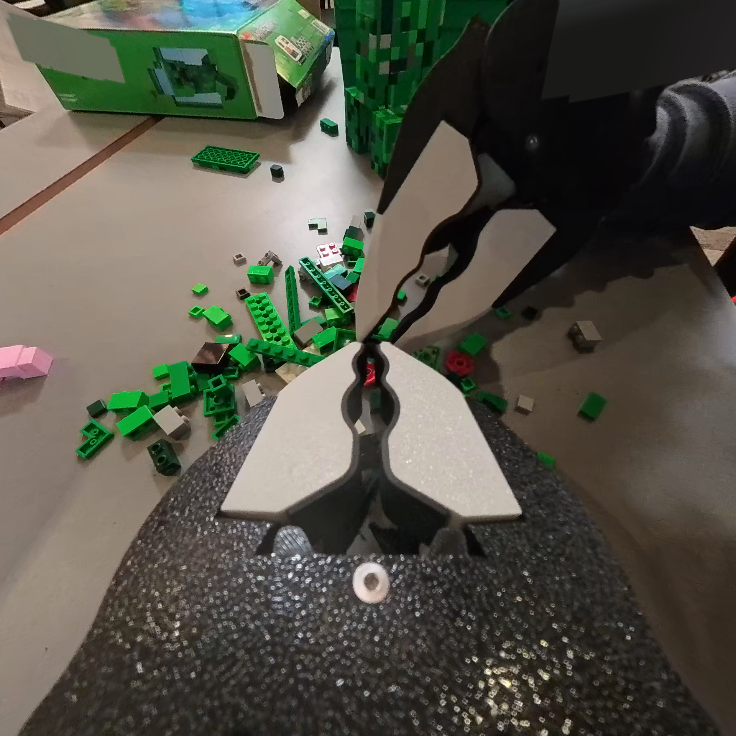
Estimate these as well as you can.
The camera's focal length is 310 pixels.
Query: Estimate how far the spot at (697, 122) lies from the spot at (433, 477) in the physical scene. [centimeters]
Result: 27.9 centimeters
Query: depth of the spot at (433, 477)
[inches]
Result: 2.8 inches
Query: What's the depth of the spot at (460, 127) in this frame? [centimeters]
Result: 11.8 centimeters
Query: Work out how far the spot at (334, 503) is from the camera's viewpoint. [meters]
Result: 0.069 meters
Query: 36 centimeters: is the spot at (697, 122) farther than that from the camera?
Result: No
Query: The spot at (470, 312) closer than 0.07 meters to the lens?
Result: No
